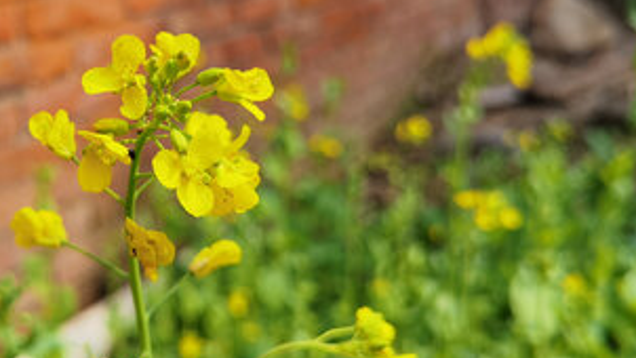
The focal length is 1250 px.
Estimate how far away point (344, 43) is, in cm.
226.7
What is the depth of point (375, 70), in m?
2.448
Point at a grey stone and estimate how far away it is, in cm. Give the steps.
Position in the image: (571, 24)
Edges: (533, 17), (620, 32)
Apparent size = √((620 - 533)² + (32 - 17)²) = 88 px
Actual size ≈ 23.2 cm
Distance = focal length · actual size / apparent size = 1250 · 23.2 / 88 = 329.5 cm
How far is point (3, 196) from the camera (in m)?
1.388
